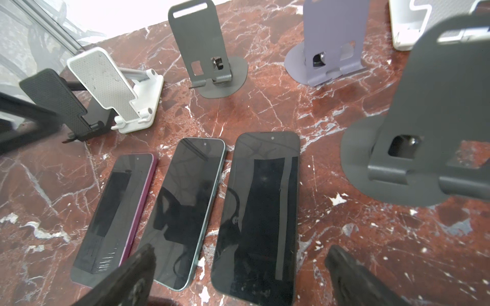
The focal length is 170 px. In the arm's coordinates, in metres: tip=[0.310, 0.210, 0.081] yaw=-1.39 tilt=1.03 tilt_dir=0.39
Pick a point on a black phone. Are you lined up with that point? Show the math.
Black phone: at (254, 264)
Spot straight below the gripper: (261, 255)
Gap right in the image: about -0.007 m
Gap up in the image: about -0.005 m
Image right, in the arm's axes = (cos(yaw), sin(yaw)) = (cos(-1.39), sin(-1.39)) = (0.180, -0.984)
Image up, in the arm's axes = (-sin(yaw), cos(yaw)) = (0.984, 0.180)
Move = gap right * image right + gap up * image up = -0.007 * (0.180, -0.984) + (-0.005) * (0.984, 0.180) = (-0.006, 0.006) m
Goal = tip + move = (0.310, 0.210) + (-0.006, 0.006) = (0.304, 0.216) m
Distance to move = sqrt((-0.006)^2 + 0.006^2) = 0.008 m
Lined up (within 0.02 m)? 0.008 < 0.02, so yes
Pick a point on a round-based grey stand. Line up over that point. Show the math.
Round-based grey stand: at (213, 90)
Spot straight below the gripper: (261, 255)
Gap right in the image: about -0.058 m
Gap up in the image: about 0.210 m
Image right, in the arm's axes = (cos(yaw), sin(yaw)) = (cos(-1.39), sin(-1.39)) = (0.180, -0.984)
Image up, in the arm's axes = (-sin(yaw), cos(yaw)) = (0.984, 0.180)
Move = gap right * image right + gap up * image up = -0.058 * (0.180, -0.984) + 0.210 * (0.984, 0.180) = (0.196, 0.095) m
Goal = tip + move = (0.310, 0.210) + (0.196, 0.095) = (0.506, 0.305) m
Distance to move = sqrt(0.196^2 + 0.095^2) = 0.218 m
Lined up to begin with (within 0.02 m)? 0.218 >= 0.02, so no
